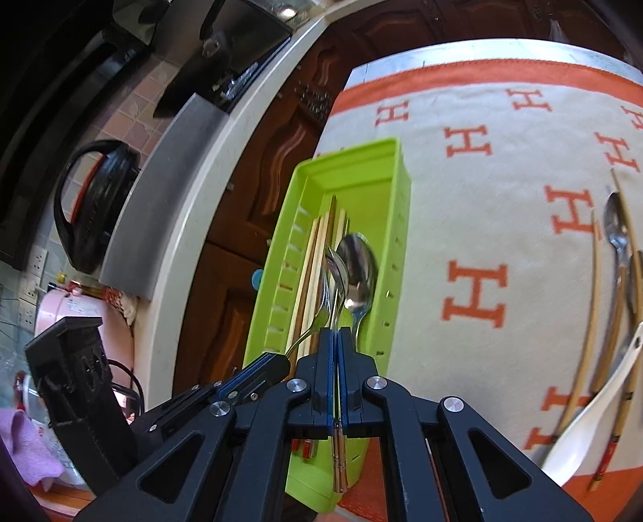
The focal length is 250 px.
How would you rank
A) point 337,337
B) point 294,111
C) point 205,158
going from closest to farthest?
point 337,337 < point 205,158 < point 294,111

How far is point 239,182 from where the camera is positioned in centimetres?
35.7

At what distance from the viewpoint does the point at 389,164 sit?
0.676 ft

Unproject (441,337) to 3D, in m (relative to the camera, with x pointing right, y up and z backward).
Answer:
(0.077, -0.044, -0.158)

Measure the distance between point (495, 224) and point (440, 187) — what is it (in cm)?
6.1

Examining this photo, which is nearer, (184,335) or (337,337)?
(337,337)

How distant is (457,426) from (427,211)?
177 millimetres

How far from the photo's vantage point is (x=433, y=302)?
0.170m

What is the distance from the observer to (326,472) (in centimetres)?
16.4

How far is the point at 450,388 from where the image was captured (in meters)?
0.143

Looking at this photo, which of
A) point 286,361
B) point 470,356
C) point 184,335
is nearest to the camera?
point 470,356

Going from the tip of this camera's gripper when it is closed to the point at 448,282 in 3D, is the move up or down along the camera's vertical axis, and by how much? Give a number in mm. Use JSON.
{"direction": "up", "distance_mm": 32}

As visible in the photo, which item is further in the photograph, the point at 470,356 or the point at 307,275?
the point at 307,275

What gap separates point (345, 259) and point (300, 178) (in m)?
0.114

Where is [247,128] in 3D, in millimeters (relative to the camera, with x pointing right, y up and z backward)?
(-140, 243, -335)

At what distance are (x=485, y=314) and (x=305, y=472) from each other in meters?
0.197

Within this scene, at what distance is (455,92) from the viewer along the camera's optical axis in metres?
0.208

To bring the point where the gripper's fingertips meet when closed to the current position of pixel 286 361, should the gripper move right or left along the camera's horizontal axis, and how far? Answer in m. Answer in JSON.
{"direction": "left", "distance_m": 0.035}

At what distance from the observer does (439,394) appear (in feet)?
0.479

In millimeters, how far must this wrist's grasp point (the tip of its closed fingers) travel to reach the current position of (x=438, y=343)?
80

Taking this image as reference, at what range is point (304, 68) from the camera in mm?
440

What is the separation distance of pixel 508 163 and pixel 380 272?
6.16 inches

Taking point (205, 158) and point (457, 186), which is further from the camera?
point (205, 158)

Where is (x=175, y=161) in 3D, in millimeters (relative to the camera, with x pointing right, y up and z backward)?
(-246, 179, -297)

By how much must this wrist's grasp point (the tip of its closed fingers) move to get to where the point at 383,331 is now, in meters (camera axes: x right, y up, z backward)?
(0.032, 0.000, -0.029)

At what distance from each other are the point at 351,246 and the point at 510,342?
0.450ft

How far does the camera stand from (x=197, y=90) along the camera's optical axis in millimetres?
426
